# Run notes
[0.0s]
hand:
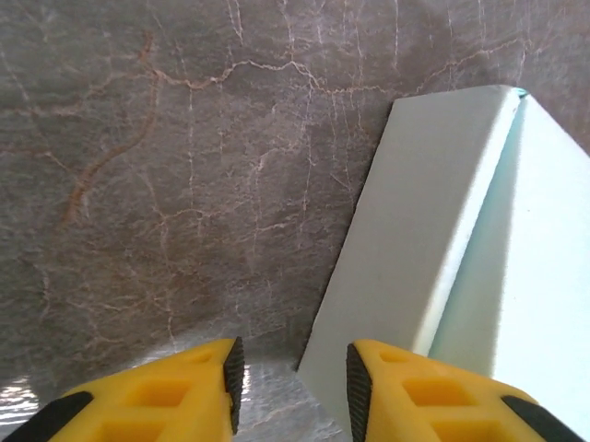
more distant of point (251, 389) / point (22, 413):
Point (251, 389)
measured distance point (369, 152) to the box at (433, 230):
4 centimetres
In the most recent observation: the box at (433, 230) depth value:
10 centimetres
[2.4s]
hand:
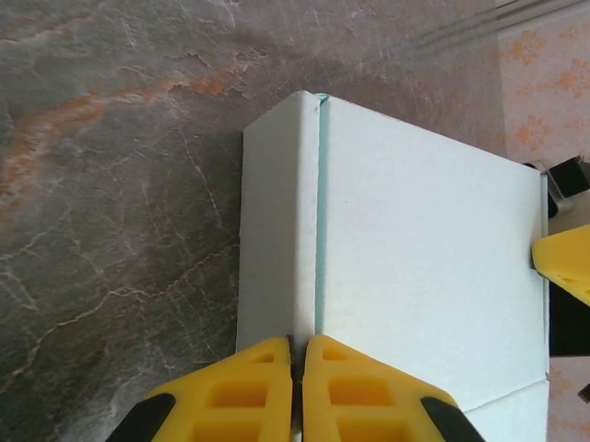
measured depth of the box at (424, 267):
12 centimetres
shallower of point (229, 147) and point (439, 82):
Point (229, 147)
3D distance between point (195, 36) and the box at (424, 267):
11 centimetres
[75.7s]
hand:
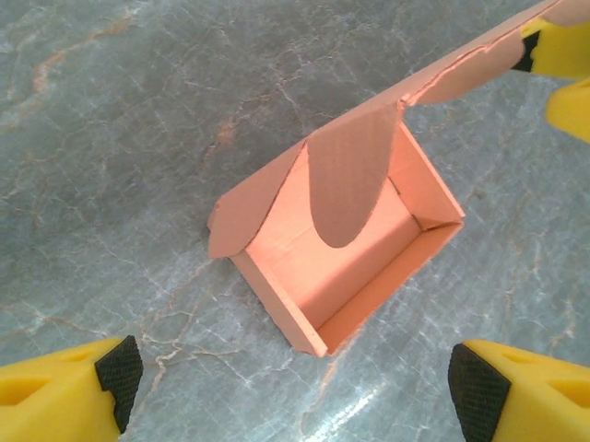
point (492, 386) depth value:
7 centimetres
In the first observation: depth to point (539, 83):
17 centimetres
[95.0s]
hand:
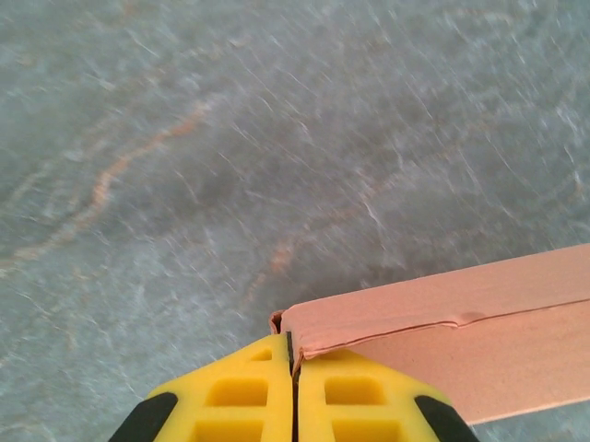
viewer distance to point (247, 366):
7 centimetres
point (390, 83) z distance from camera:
23 centimetres
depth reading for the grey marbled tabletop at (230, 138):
22 centimetres
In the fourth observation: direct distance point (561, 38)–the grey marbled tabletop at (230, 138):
23 centimetres
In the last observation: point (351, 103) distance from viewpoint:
23 centimetres
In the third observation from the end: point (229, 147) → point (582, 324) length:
23 centimetres
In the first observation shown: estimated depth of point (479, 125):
9 centimetres
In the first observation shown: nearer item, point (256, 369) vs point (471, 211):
Point (471, 211)
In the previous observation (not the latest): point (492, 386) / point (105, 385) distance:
8 centimetres
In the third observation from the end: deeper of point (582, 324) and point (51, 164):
Point (582, 324)
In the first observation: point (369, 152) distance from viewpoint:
12 centimetres
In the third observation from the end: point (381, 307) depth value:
11 centimetres
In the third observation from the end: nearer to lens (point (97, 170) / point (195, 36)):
Point (97, 170)
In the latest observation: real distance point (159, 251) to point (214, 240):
3 centimetres
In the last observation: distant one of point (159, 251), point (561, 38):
Point (561, 38)
